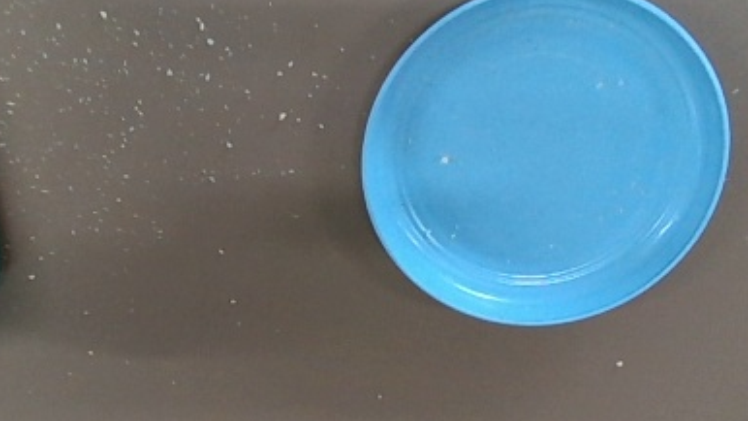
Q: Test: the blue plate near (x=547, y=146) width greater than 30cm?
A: nope
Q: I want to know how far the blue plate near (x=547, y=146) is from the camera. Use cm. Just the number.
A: 42.3
